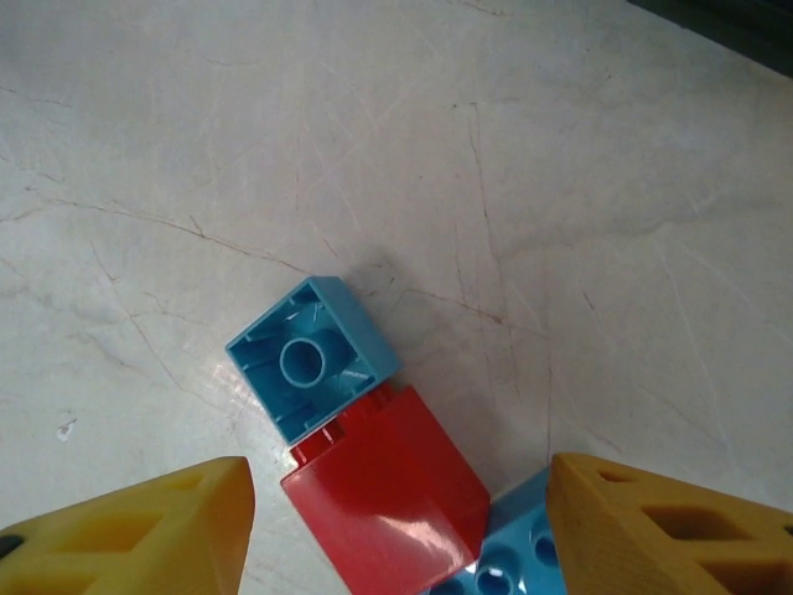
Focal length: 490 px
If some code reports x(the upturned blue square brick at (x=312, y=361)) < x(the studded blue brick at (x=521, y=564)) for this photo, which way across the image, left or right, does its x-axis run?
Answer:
right
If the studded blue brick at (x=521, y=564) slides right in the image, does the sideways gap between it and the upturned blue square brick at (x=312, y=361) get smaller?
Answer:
no
